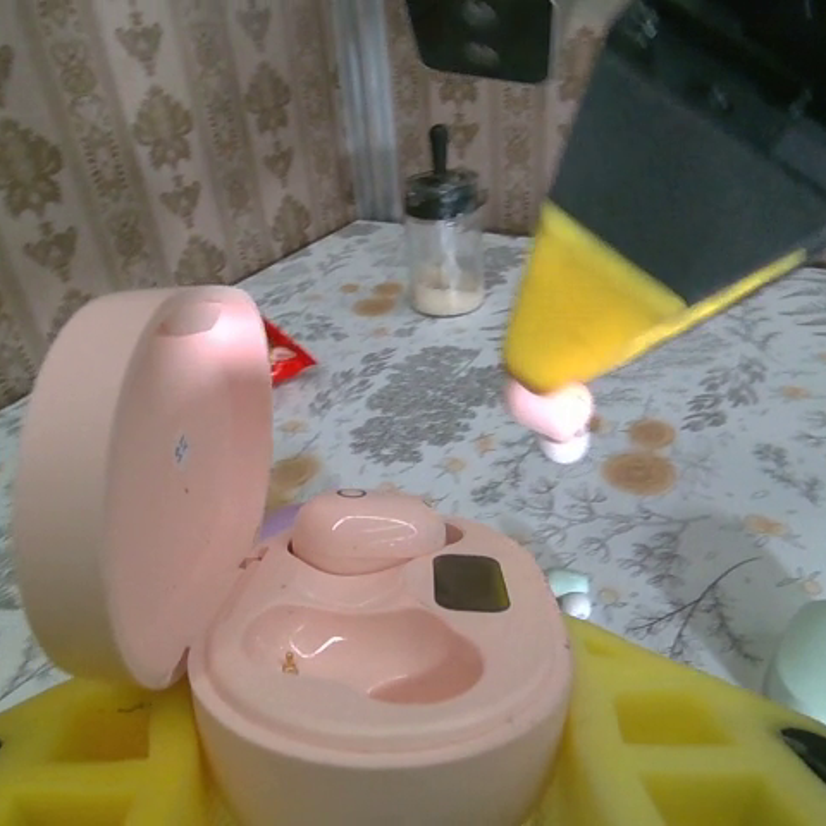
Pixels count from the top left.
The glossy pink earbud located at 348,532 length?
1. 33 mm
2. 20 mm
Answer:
2
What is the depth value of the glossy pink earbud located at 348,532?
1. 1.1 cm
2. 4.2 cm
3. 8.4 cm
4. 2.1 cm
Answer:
3
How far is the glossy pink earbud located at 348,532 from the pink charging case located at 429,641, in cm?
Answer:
2.0 cm
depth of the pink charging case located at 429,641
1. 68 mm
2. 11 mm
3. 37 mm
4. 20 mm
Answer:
1
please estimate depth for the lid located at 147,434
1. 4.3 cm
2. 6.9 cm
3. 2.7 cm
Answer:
2
